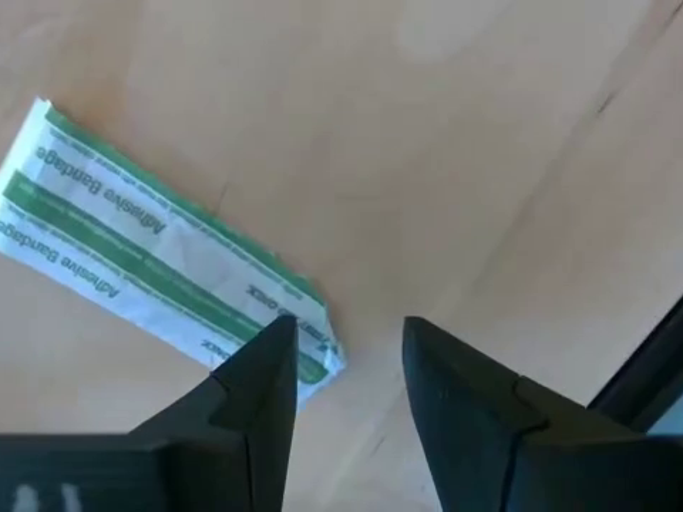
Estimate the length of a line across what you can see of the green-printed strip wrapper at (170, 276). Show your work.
True size ≈ 9.4 cm
Endpoints: (2, 162), (326, 382)
Size in pixels = √((326 - 2)² + (382 - 162)²) = 392 px
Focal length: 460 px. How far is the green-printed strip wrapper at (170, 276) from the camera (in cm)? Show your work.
Depth = focal length × true size / size in pixels = 460 × 9.4 / 392 = 11.0 cm
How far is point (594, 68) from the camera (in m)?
0.095
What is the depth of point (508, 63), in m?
0.094
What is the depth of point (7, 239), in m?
0.107
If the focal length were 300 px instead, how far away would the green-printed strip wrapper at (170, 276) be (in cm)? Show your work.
Depth = focal length × true size / size in pixels = 300 × 9.4 / 392 = 7.2 cm
